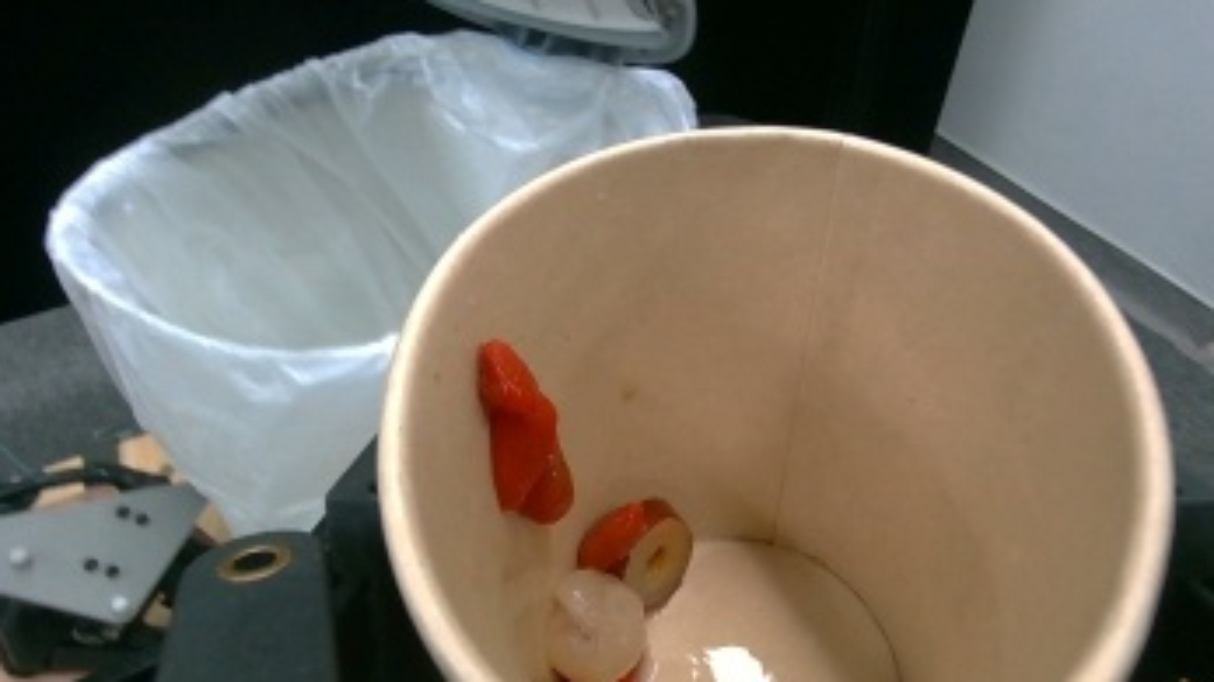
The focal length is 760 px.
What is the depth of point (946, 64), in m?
1.468
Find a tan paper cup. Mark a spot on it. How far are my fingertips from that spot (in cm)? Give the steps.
Where the fingertips would meet: pixel (726, 404), depth ≈ 11.2 cm
Tan paper cup: pixel (830, 351), depth ≈ 12.4 cm
Ahead = object depth - fingertip depth = 12.4 - 11.2 = 1.2 cm
Right of the fingertips ≈ 1.8 cm
Down from the fingertips ≈ -0.8 cm
Total distance = sqrt(ahead^2 + right^2 + down^2) = sqrt(1.2^2 + 1.8^2 + (-0.8)^2) = 2.3 cm
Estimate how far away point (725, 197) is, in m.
0.107
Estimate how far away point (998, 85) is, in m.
1.611
